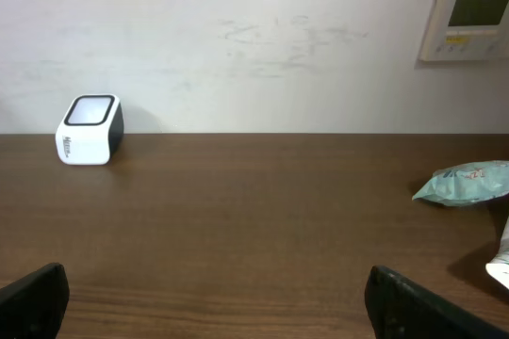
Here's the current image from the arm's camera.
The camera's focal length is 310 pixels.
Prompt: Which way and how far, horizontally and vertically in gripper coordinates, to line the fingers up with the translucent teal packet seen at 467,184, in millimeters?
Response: Right by 315 mm and down by 104 mm.

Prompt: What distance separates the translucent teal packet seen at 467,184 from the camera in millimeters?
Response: About 380 mm.

